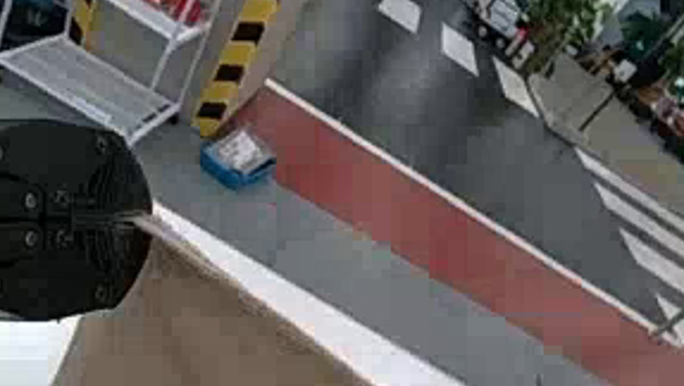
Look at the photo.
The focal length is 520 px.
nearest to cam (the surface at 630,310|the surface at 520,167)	The surface at 630,310
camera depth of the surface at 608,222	4.65 meters
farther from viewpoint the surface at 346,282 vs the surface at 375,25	The surface at 375,25
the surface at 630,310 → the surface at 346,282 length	2.34 meters
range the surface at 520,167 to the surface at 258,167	3.02 meters
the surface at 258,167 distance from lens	2.12 meters
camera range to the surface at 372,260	2.22 meters
